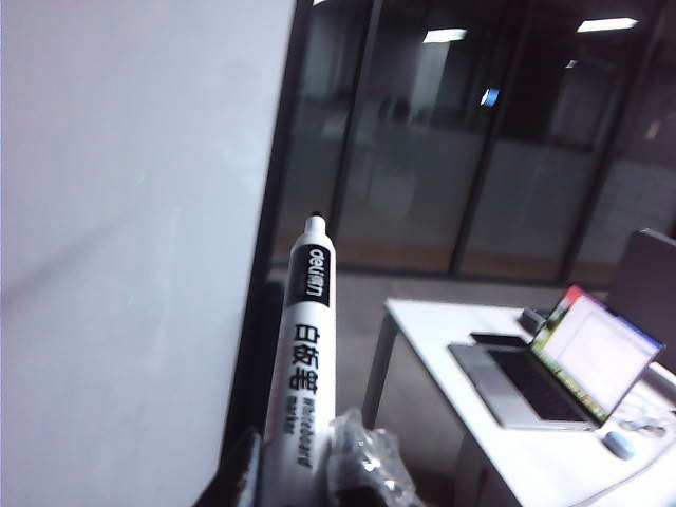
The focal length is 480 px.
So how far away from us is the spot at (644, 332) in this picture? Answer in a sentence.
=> The spot at (644, 332) lies at roughly 3.4 feet from the camera.
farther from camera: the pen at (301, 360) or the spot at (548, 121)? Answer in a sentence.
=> Of the pen at (301, 360) and the spot at (548, 121), the one with the larger depth is the spot at (548, 121).
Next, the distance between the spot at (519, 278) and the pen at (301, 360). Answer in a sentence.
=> As the crow flies, the spot at (519, 278) to the pen at (301, 360) is 12.6 feet.
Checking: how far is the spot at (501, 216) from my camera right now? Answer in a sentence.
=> From the lens, the spot at (501, 216) is about 11.5 feet away.
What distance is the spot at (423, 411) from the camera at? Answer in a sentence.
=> Looking through the camera, the spot at (423, 411) is about 7.3 feet away.
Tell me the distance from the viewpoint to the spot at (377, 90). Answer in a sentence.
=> The distance from the camera to the spot at (377, 90) is 9.8 feet.
